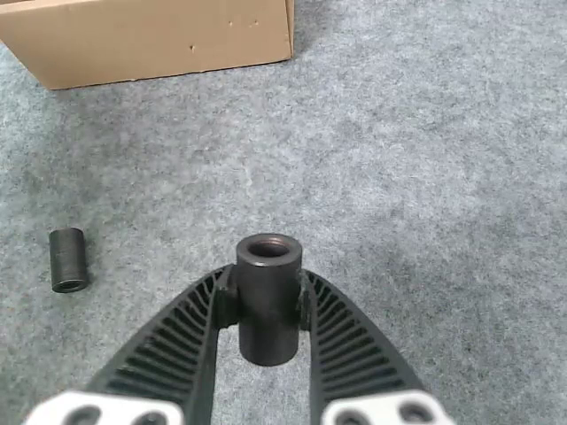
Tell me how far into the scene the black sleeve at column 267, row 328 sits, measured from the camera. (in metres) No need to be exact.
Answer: Looks like 0.12 metres.
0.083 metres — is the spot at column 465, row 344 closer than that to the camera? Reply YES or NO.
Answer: NO
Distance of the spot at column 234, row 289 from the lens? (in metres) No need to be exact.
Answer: Maybe 0.12 metres.
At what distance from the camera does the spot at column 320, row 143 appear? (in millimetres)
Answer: Maybe 259 millimetres.
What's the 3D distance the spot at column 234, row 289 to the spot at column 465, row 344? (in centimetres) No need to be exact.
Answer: Just about 14 centimetres.
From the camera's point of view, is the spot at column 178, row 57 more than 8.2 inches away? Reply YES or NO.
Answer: YES
